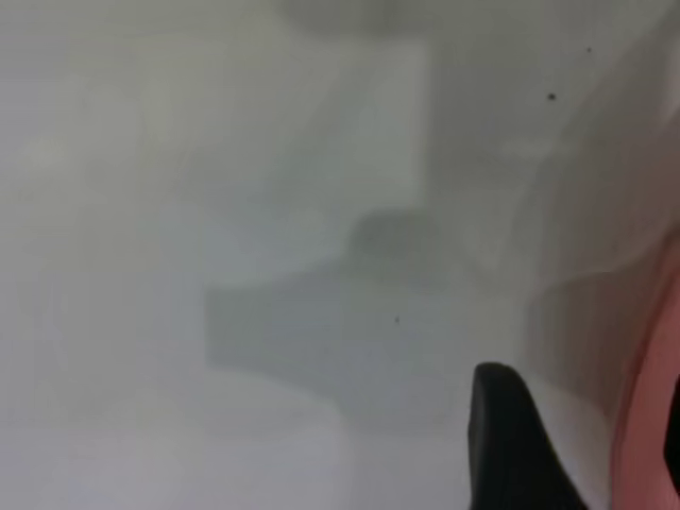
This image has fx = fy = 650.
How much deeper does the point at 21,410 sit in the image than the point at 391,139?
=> About 3.1 centimetres.
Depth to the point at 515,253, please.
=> About 14.6 centimetres.
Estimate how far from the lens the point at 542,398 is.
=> About 15.6 centimetres.
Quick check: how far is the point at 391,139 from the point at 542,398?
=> About 7.1 centimetres.
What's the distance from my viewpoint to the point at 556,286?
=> About 14.7 centimetres.
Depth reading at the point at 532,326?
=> About 15.1 centimetres.
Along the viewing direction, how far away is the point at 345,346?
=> About 15.7 centimetres.
